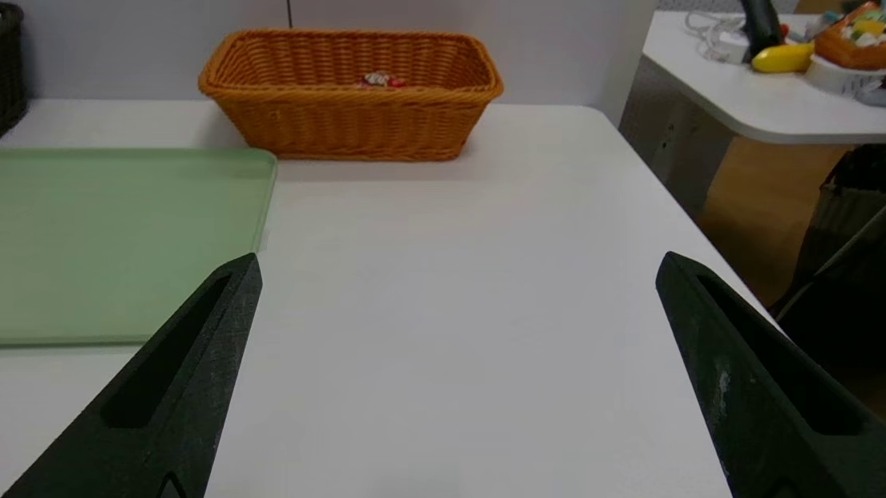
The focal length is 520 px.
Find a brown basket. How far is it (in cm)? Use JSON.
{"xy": [281, 74], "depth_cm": 61.8}
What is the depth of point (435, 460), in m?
0.288
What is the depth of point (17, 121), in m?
0.589
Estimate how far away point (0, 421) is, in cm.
29.5
